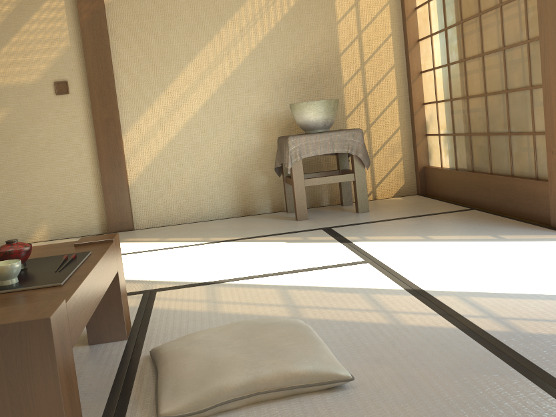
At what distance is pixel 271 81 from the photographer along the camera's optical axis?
15.2 ft

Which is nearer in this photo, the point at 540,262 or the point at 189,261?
the point at 540,262

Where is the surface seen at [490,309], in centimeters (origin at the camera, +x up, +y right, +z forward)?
(-32, 69, 194)

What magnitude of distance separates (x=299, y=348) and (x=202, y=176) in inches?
127

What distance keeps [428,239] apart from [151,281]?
1421 millimetres

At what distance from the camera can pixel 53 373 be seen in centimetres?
112

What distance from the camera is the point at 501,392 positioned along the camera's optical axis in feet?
4.54

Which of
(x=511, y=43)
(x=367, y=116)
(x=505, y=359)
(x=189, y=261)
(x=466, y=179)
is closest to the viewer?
(x=505, y=359)

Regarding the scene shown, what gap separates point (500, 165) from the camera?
369 centimetres

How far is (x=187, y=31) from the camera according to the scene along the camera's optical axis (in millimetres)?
4509

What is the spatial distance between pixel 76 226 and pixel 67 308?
3515 mm

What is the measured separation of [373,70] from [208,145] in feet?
4.77

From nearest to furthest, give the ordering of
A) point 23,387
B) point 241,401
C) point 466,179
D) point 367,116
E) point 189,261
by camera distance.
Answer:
point 23,387 → point 241,401 → point 189,261 → point 466,179 → point 367,116

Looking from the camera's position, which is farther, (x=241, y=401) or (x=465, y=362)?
(x=465, y=362)

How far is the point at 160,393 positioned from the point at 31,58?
12.1 feet

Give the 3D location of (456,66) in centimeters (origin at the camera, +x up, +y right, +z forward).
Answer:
(99, 123, 411)

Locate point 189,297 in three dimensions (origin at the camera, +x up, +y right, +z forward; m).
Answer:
(-0.37, -0.37, 2.46)

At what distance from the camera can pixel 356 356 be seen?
65.8 inches

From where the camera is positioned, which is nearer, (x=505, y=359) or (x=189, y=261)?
(x=505, y=359)

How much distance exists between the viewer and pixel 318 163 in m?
4.77

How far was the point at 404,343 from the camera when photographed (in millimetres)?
1733

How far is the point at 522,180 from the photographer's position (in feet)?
11.1

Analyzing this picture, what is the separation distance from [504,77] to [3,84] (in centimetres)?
351
